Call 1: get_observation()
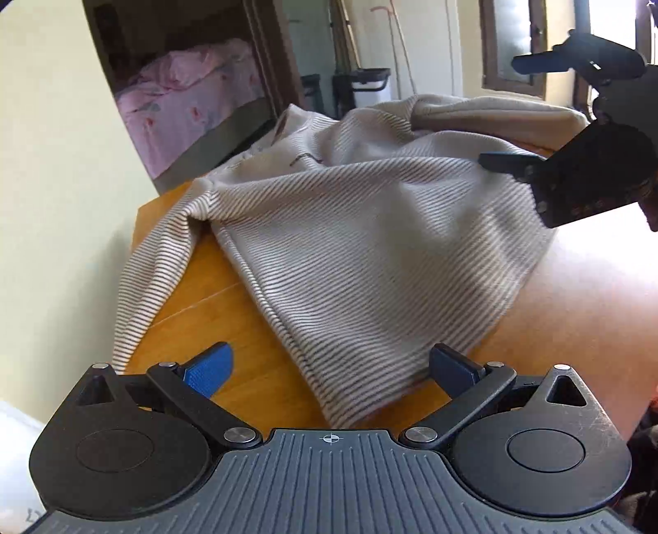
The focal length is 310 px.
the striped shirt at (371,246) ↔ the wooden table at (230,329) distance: 11.5 centimetres
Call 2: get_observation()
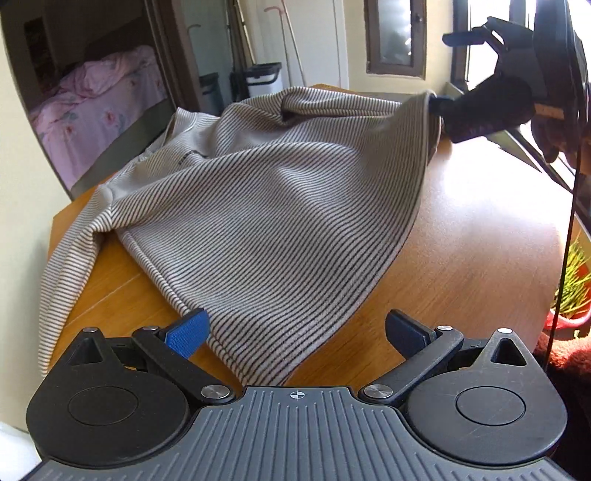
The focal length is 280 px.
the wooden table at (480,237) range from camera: 19.5 centimetres
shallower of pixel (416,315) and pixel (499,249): pixel (416,315)
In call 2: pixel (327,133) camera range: 27.2 centimetres
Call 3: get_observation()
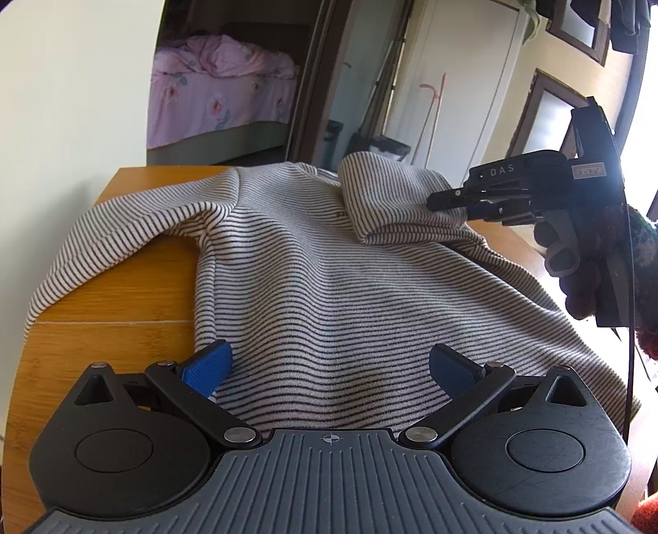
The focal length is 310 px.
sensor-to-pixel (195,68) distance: 100.8 centimetres
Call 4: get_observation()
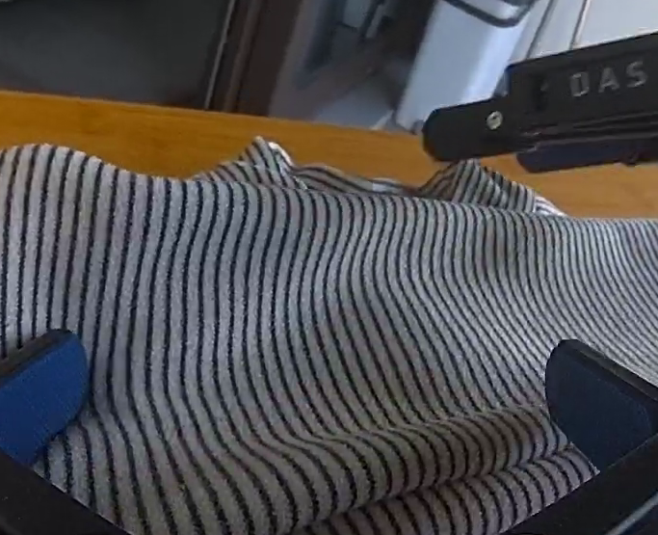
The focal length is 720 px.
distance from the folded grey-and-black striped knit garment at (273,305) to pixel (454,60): 134.0 centimetres
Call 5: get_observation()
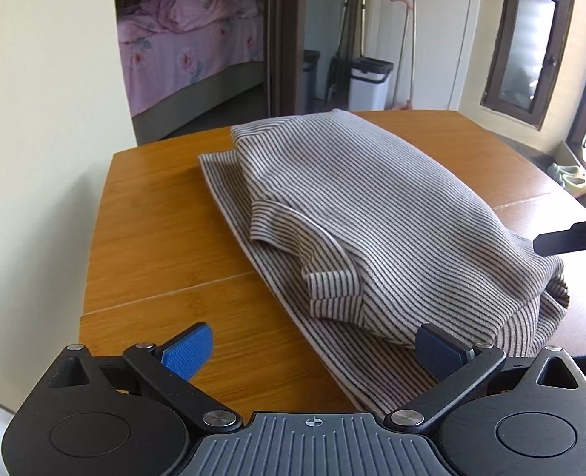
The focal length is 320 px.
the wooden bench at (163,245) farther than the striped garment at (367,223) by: 4.1 centimetres
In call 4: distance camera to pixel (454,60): 140.5 centimetres
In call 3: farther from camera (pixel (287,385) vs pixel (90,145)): pixel (90,145)
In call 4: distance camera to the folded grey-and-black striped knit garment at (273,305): 16.2 centimetres
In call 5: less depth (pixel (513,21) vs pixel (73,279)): pixel (73,279)
